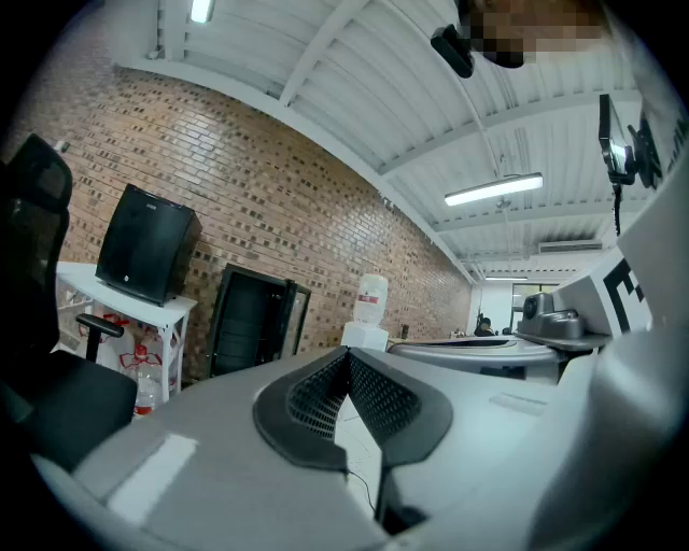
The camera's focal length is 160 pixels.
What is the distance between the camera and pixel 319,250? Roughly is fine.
1.4 m, roughly.
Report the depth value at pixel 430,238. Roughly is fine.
2.7 m from the camera.
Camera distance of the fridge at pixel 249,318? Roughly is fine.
It's about 1.0 m away.
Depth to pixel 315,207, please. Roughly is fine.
It's about 1.4 m away.
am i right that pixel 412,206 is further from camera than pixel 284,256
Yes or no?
Yes.
